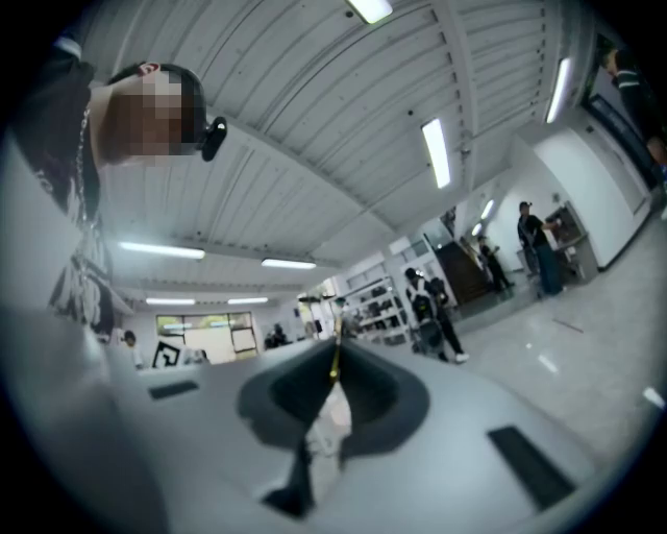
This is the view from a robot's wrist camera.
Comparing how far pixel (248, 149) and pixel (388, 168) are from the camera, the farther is pixel (388, 168).
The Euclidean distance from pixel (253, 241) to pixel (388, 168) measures 2.54 meters.
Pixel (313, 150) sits 1.51 meters from the camera.
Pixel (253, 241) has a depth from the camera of 2.61 meters.
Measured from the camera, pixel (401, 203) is 2.97 meters away.
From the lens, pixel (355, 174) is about 2.00 meters away.
